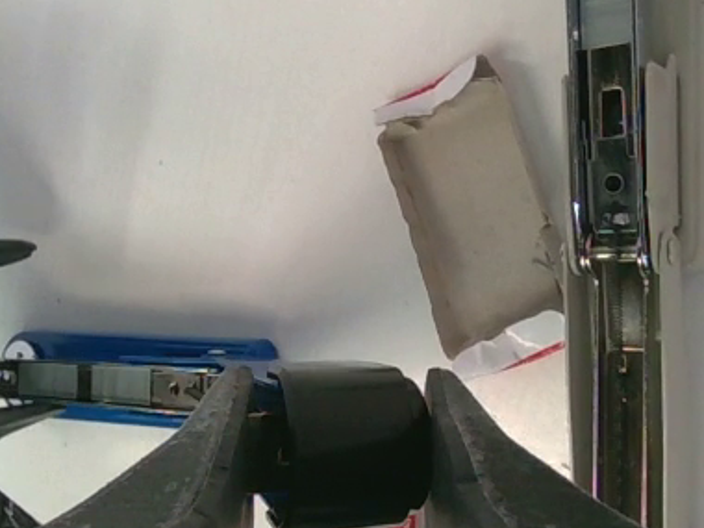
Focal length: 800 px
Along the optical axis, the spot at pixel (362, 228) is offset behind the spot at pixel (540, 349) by 3.5 cm.
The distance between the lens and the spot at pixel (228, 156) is 27.8 cm.
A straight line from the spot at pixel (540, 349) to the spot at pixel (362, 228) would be 6.8 cm long.
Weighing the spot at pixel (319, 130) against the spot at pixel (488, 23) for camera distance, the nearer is the spot at pixel (488, 23).
